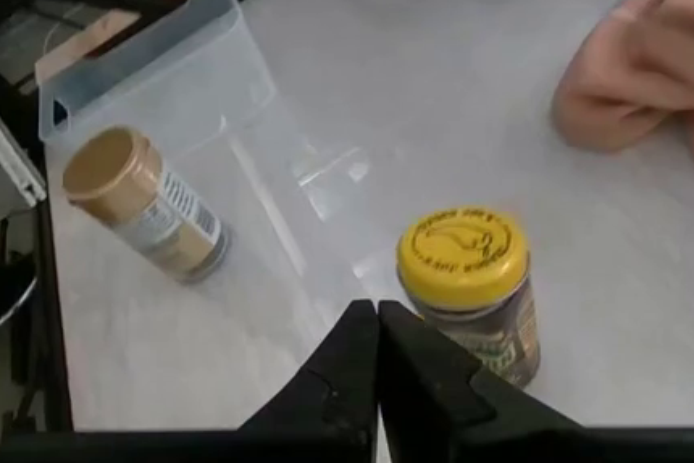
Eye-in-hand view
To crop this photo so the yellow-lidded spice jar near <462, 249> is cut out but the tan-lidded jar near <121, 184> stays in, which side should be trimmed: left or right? right
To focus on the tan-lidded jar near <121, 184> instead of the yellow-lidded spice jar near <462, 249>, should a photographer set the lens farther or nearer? farther
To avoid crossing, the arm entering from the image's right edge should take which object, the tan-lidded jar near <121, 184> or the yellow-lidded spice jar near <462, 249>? the yellow-lidded spice jar
